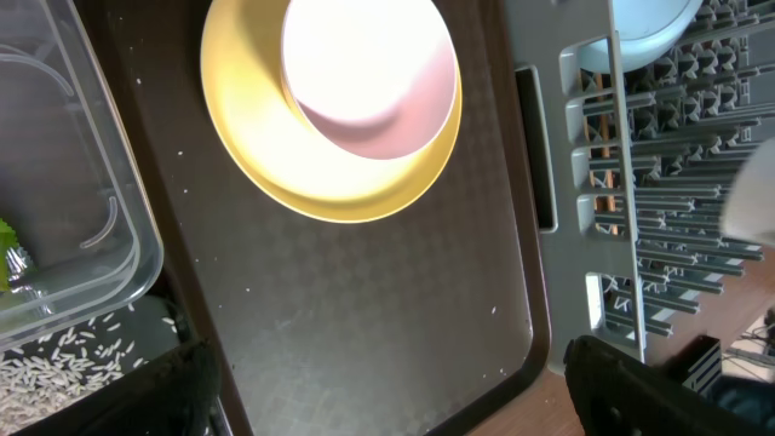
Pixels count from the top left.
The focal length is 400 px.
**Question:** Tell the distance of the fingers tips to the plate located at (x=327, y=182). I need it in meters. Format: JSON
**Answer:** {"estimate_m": 0.197}

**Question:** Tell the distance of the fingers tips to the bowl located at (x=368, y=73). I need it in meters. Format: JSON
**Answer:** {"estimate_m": 0.237}

